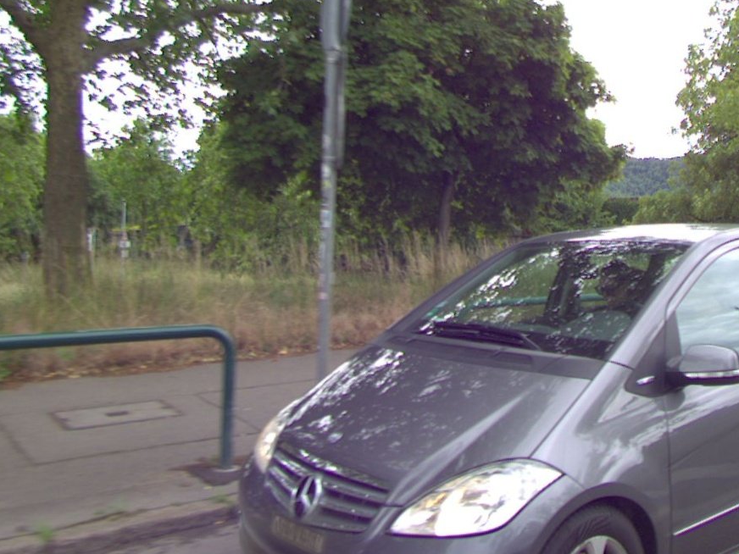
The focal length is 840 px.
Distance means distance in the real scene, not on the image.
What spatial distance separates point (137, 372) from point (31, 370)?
867 mm

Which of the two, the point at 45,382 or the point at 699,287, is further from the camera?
the point at 45,382

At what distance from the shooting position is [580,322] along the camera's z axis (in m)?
4.96

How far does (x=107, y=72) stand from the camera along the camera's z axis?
51.1ft

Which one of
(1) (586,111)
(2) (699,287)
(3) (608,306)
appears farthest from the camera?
(1) (586,111)

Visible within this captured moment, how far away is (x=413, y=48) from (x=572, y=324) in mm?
5926

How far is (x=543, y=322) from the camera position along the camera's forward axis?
477 cm

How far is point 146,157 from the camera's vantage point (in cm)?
1505

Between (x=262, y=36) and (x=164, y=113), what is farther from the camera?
(x=164, y=113)

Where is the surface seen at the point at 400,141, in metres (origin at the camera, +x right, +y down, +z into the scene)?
(0.43, -1.69, 10.91)

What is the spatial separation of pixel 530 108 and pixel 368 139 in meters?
3.25

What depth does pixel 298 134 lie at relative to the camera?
9839mm

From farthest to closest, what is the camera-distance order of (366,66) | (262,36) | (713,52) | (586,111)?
(713,52), (586,111), (366,66), (262,36)

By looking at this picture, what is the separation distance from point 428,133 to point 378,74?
932mm

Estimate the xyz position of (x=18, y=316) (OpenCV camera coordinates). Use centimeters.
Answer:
(-368, 38, 953)

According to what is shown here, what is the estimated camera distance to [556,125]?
37.9 feet

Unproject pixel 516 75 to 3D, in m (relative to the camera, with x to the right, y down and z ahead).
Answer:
(1.86, -2.45, 10.39)

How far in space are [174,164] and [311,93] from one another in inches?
235

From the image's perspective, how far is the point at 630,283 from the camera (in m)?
4.65

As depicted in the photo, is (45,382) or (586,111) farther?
(586,111)

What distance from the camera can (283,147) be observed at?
10295 millimetres

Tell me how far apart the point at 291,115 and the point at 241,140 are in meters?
0.64

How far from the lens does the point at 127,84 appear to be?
1686 centimetres
